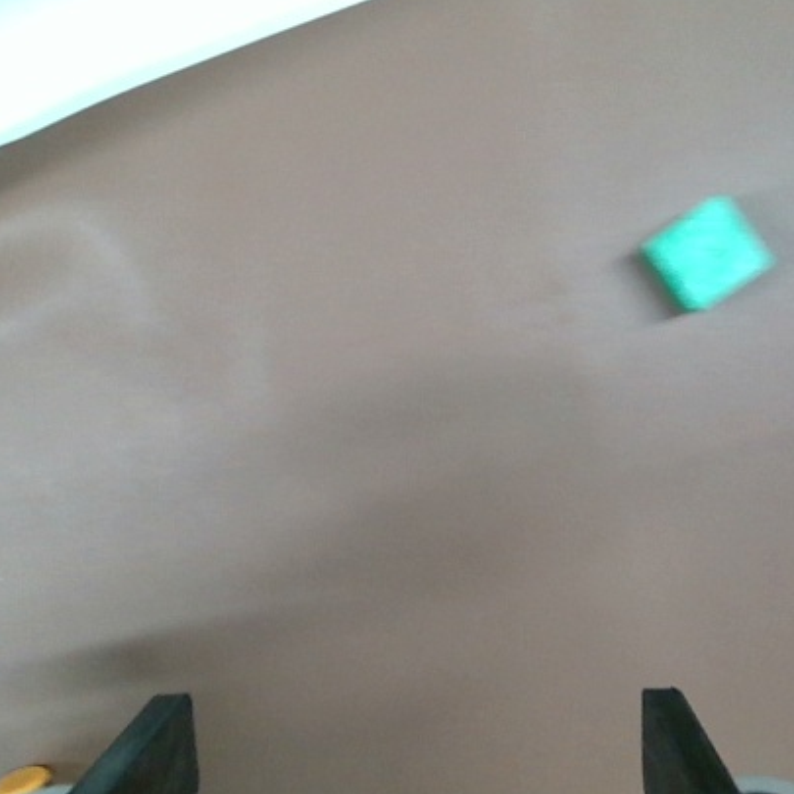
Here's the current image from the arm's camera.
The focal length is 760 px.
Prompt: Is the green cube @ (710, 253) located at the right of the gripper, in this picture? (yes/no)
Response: yes

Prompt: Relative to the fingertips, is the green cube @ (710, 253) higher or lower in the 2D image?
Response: higher

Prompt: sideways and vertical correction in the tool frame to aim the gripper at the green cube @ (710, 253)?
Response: 0.152m right, then 0.125m up

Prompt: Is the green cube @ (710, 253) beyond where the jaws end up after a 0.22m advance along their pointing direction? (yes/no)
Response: yes

